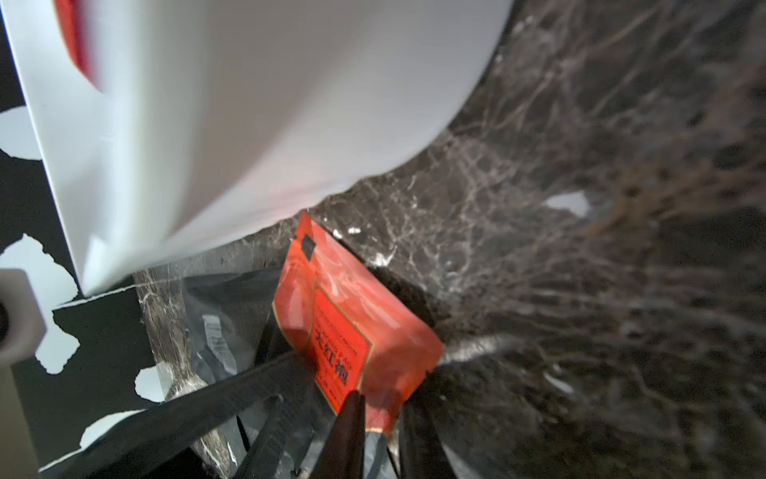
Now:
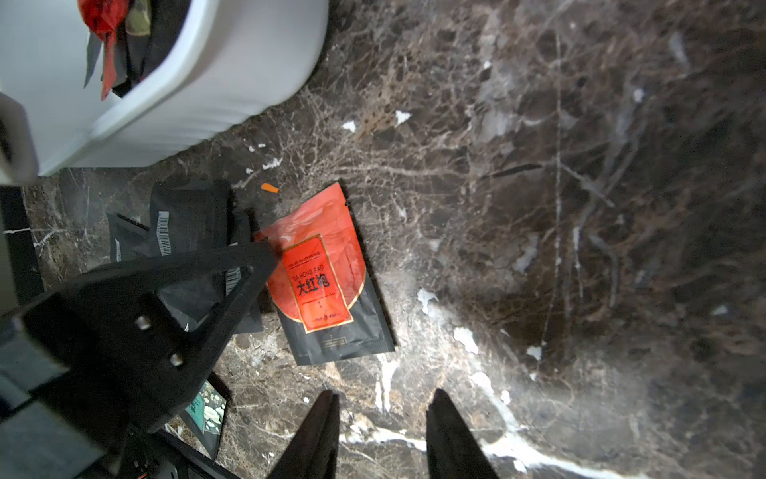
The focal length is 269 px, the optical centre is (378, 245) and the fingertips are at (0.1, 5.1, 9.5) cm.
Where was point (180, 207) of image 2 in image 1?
[233, 309]
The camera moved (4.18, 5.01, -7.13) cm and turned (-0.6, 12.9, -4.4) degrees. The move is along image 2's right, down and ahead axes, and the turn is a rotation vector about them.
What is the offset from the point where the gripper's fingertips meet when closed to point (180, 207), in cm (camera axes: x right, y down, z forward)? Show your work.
Match in image 1: (233, 309)
Lens distortion: small
Without the rotation = (233, 309) rotated by (0.6, -12.9, 4.4) degrees = (137, 301)
Disparity in y = 301 - 207 = 94 px
Pixels from centre = 301 - 245 = 56 px
Depth = (focal length * move down - pixels from centre * move ahead) / disparity = (269 * 5.01 - 56 * (-7.13)) / 94 = (1347.69 - (-399.28)) / 94 = 1746.97 / 94 = 18.6 cm
Right of the camera = (x - centre x) * depth / focal length = (180 - 378) * 18.6 / 269 = -13.7 cm
Down from the camera = (y - centre y) * depth / focal length = (207 - 245) * 18.6 / 269 = -2.6 cm
Offset = (right, down, depth) - fingertips = (-13.7, -2.6, 18.6) - (0.1, 5.1, 9.5) = (-13.8, -7.7, 9.1) cm
Between the fingers? no
